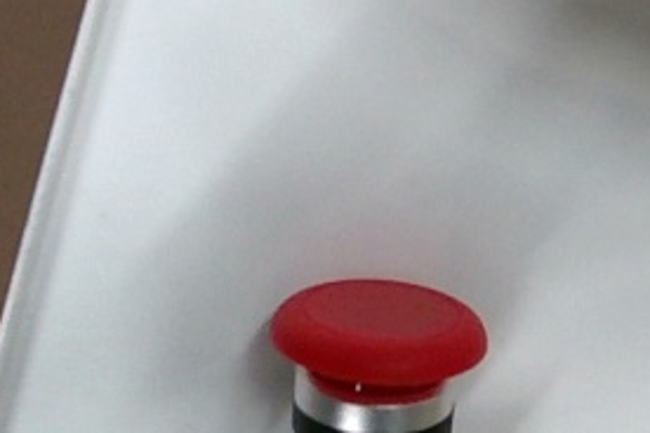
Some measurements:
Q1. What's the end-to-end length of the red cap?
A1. 3.7 cm

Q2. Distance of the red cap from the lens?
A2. 15.5 cm

